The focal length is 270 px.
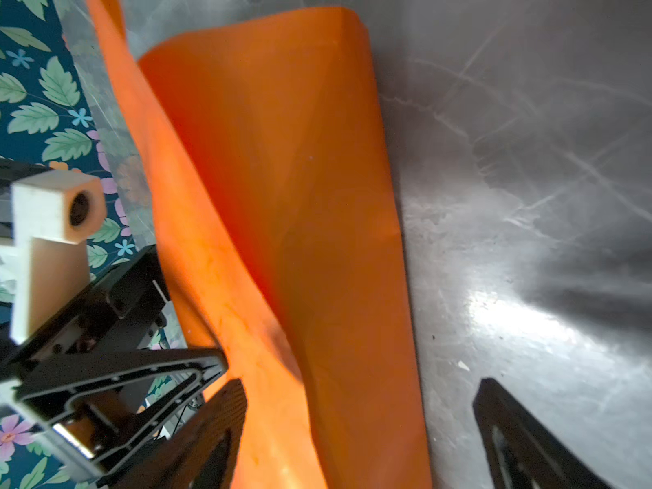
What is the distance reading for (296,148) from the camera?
90mm

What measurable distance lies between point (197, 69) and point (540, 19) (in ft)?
0.354

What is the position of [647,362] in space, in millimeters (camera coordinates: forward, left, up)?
(81, -110, -39)

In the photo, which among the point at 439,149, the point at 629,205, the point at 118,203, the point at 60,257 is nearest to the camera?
the point at 629,205

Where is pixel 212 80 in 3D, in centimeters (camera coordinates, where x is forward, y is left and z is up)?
(8.5, 3.3, 4.6)

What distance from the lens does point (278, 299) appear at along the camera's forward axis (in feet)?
0.308

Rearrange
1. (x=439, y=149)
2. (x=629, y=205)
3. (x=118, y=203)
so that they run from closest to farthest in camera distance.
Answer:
(x=629, y=205) < (x=439, y=149) < (x=118, y=203)

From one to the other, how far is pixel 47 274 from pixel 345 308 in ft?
0.582

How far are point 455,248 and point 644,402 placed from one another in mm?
82

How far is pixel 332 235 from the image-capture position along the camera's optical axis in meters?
0.102

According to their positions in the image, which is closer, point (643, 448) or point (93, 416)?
point (643, 448)

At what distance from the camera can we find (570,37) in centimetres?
7.4

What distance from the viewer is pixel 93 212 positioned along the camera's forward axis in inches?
7.25

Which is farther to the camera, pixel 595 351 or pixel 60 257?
pixel 60 257

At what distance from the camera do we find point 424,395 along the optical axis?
0.159 metres

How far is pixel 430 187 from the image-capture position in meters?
0.120

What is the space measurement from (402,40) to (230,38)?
0.231ft

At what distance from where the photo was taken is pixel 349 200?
0.345 ft

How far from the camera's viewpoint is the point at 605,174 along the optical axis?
0.250 ft

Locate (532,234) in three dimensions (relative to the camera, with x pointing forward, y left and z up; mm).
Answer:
(96, -79, 4)

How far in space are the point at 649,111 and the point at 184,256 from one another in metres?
0.180

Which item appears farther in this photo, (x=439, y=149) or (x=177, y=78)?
(x=439, y=149)

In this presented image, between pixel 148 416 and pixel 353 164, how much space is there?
17.7 cm
